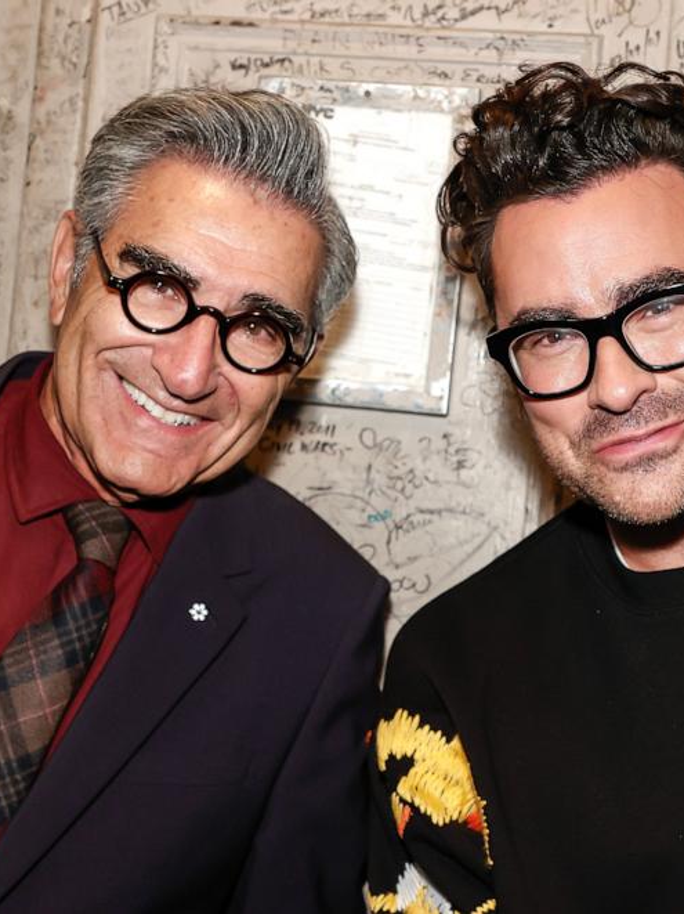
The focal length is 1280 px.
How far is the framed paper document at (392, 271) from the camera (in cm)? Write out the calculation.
Edge pixels: (369, 81), (339, 405)
Physical span ≈ 24.8 cm
Apparent span = √((369 − 339)² + (405 − 81)²) = 325 px
Depth = focal length × physical span ÷ apparent span = 1280 × 24.8 ÷ 325 = 97.7 cm
